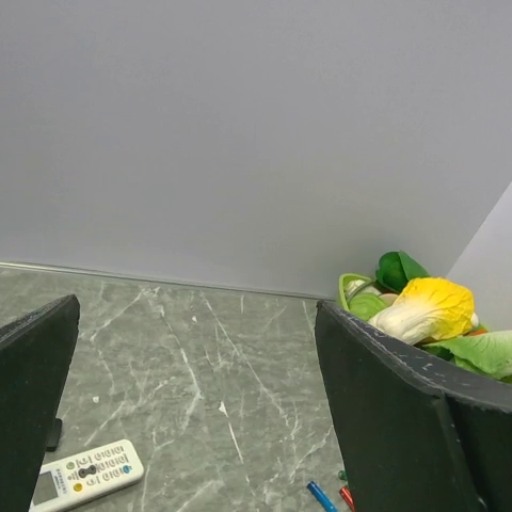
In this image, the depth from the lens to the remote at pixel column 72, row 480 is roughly 42.6 centimeters.
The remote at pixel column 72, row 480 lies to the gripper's left.
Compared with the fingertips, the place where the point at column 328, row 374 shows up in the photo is lower.
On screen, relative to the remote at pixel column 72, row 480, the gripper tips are higher.
